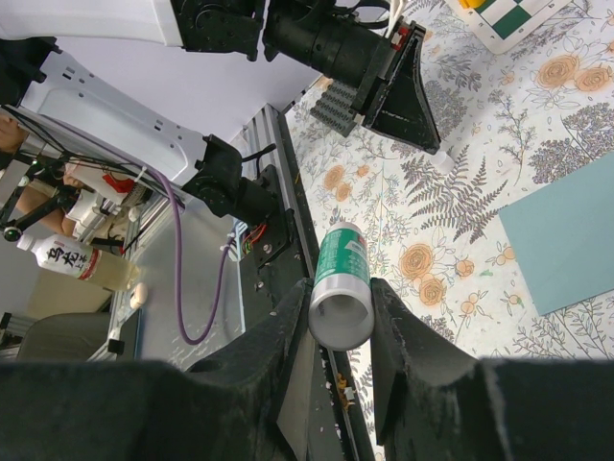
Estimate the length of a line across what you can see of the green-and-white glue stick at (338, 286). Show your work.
Actual size ≈ 1.7 cm
Opposite edges: (314, 286), (369, 286)
Size in the image = 369 - 314 = 55 px
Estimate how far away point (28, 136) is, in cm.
78.8
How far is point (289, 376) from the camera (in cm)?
6.4
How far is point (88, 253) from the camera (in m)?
0.878
